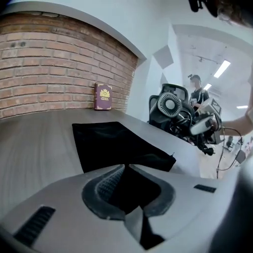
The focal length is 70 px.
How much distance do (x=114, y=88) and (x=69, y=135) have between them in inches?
26.04

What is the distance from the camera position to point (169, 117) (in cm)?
17.8

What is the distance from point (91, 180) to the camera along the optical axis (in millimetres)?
60

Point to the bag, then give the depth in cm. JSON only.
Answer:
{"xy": [114, 143], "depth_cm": 25.5}

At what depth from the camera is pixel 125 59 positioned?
65.5 cm

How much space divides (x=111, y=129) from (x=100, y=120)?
0.418 ft

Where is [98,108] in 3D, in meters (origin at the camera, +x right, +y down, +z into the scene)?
(-0.234, -0.152, 0.594)

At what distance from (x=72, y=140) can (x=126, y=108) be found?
0.860 m

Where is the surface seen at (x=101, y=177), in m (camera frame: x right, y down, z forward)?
(-0.027, 0.053, 0.067)

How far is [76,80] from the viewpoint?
1.441ft

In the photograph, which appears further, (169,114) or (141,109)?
(141,109)

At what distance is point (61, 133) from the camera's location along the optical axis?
22.7 cm

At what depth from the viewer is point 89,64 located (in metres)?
0.447

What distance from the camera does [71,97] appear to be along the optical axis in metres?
0.462

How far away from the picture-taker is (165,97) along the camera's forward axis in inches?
7.03

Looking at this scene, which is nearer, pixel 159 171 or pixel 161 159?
pixel 159 171

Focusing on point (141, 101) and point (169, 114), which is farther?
point (141, 101)

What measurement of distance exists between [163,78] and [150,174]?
4.898ft
